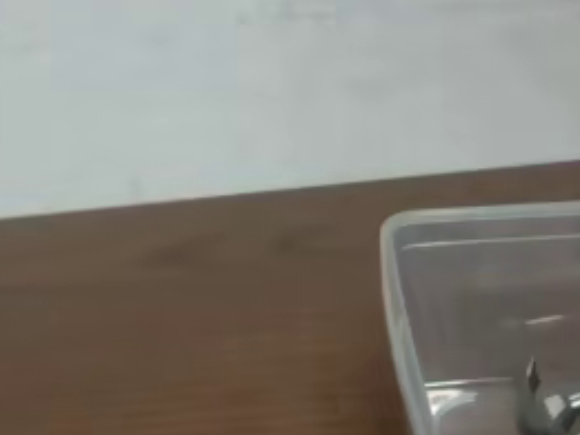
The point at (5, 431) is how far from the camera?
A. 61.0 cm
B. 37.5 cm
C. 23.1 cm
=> B
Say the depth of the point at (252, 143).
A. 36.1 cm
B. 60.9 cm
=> B
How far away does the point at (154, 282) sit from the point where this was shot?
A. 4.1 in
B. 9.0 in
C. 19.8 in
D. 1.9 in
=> C
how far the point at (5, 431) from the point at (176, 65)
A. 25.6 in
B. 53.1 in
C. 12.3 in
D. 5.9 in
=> C
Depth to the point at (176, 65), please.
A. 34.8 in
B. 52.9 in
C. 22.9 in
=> C
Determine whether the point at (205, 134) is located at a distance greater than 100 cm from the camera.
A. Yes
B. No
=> B
